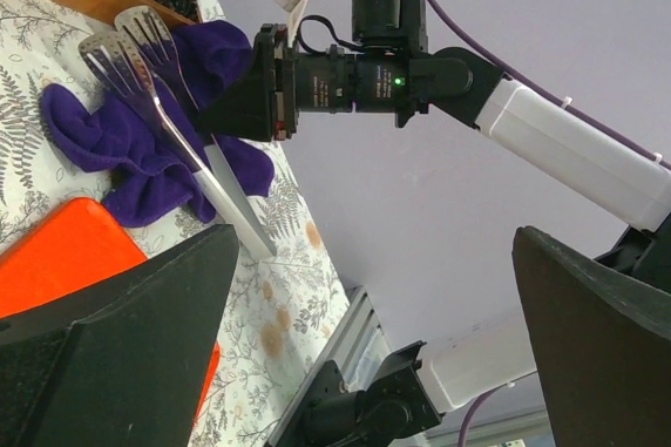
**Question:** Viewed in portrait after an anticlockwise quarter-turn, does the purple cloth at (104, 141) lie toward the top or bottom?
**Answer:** Bottom.

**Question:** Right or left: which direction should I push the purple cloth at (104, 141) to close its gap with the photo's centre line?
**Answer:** Right.

